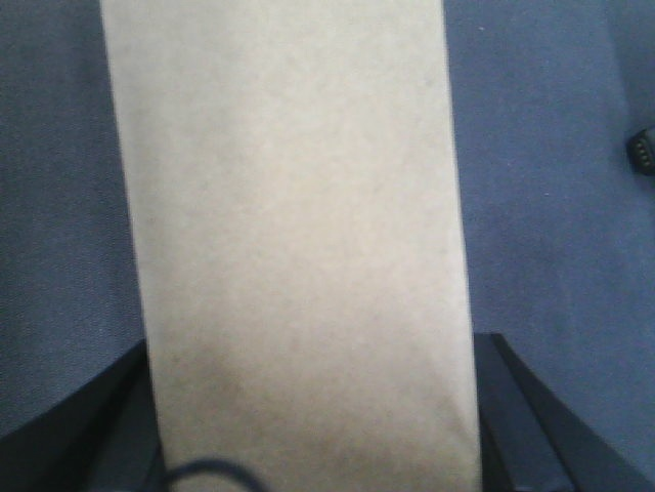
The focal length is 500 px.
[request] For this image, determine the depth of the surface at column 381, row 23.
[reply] 77 mm.
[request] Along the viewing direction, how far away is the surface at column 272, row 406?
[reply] 75 mm.
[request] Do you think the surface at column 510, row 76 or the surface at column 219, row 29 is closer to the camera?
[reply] The surface at column 219, row 29.
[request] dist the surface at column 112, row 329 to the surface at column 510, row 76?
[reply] 366 mm.
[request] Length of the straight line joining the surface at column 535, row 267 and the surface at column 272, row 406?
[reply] 388 mm.
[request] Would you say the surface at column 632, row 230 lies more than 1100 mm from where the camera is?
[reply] No.
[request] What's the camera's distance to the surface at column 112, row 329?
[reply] 298 mm.
